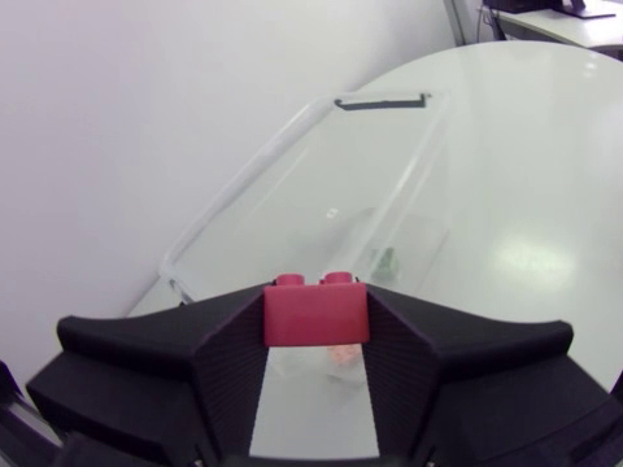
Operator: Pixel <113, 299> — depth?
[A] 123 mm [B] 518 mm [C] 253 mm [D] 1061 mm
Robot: B
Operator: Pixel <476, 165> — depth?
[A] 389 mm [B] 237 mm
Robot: A
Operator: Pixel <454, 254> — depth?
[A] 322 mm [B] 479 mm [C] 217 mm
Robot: A
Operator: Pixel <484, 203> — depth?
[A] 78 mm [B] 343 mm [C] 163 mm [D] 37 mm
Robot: B
